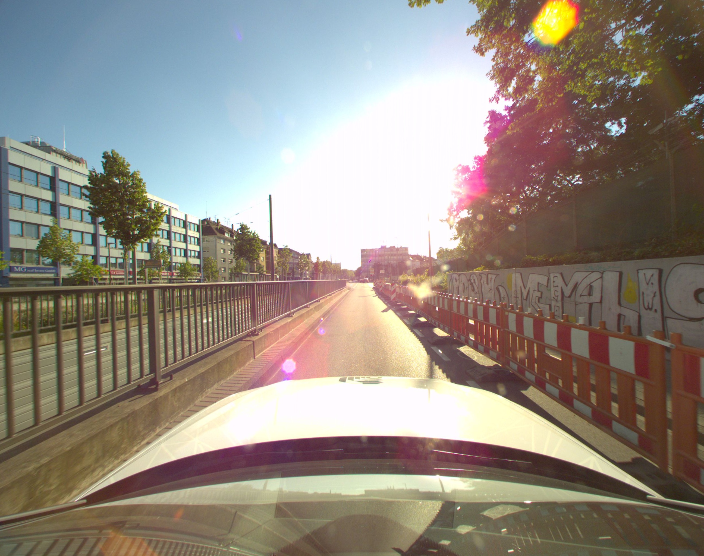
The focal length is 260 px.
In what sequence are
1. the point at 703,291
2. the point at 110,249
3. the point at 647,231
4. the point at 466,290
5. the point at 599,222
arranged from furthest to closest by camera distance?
the point at 110,249 → the point at 466,290 → the point at 599,222 → the point at 647,231 → the point at 703,291

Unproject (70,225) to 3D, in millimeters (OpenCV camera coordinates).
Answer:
(-40408, -7135, 37147)

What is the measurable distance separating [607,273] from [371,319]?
258 inches

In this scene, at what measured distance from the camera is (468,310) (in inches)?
204

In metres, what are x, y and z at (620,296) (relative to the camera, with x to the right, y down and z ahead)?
(4.93, 0.37, 4.93)

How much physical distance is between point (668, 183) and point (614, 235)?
1.51 metres

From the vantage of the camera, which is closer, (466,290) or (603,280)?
(603,280)

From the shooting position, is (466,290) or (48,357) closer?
(48,357)

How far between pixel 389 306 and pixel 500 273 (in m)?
6.31

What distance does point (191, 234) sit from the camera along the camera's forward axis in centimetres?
6327

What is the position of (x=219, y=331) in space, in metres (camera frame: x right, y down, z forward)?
(-1.97, 0.77, 3.78)

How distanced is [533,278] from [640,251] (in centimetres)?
267

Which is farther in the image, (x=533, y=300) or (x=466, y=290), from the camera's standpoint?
(x=466, y=290)

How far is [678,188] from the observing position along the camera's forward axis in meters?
5.46

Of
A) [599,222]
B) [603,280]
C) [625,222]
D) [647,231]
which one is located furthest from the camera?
[599,222]

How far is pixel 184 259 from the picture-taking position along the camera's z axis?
60469 millimetres

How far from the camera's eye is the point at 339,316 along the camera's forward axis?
10.7 meters

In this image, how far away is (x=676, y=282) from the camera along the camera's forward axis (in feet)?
13.3

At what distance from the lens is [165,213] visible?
1079 cm

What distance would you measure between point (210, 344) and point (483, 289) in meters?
9.89

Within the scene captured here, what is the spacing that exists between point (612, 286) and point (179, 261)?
70.0m

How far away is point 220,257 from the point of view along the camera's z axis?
250 ft

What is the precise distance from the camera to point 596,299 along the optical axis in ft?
17.8
